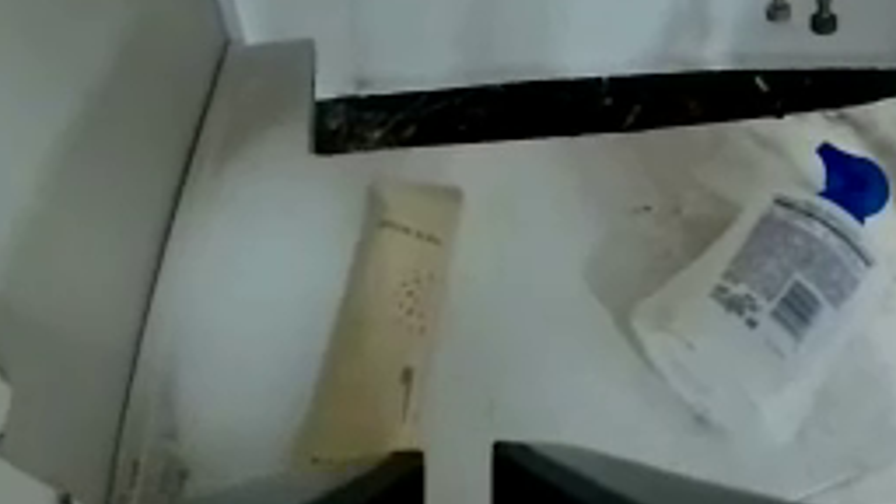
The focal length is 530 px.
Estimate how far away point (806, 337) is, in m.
0.17
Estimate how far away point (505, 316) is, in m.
0.23
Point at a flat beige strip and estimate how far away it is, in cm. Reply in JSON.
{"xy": [383, 316], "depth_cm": 22.4}
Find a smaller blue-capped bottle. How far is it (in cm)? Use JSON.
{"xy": [771, 288], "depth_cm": 18.4}
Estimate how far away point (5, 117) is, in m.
0.14
